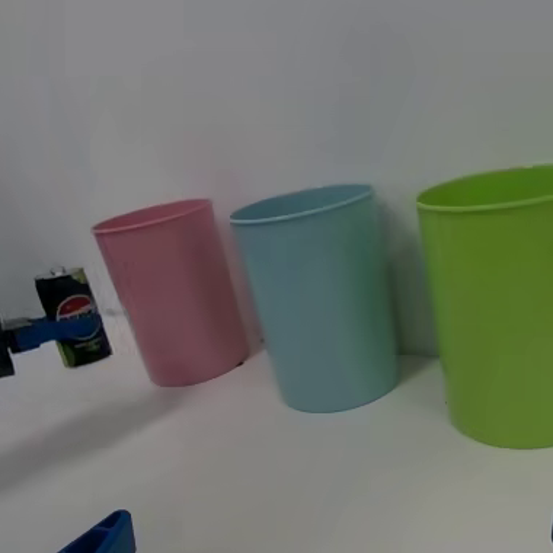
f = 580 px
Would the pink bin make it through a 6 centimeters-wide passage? Nope
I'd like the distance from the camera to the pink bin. Approximately 72.0 centimeters
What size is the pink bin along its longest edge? Approximately 27.2 centimeters
